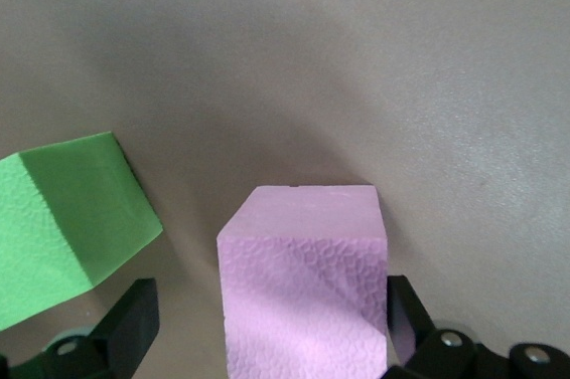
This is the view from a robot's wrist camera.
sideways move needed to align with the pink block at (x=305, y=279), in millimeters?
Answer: Right by 13 millimeters
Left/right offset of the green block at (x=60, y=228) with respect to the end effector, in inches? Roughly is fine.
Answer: Left by 3 inches
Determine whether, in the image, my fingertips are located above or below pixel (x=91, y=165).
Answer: Below
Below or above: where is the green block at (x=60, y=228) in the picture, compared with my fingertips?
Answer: Above
